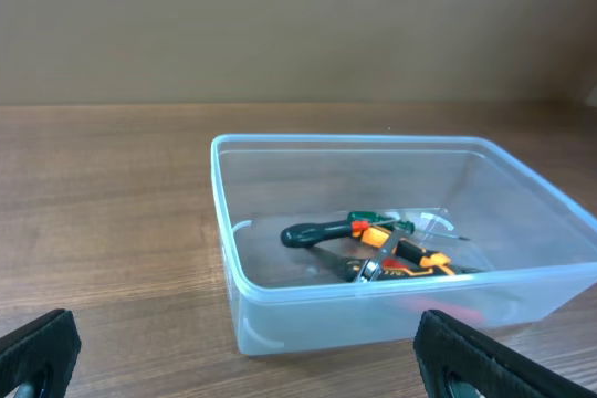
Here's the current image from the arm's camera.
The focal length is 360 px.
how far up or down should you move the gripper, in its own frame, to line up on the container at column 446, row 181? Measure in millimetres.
92 mm down.
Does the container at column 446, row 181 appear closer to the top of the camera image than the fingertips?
Yes.
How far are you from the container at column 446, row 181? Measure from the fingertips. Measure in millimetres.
Roughly 400 mm.
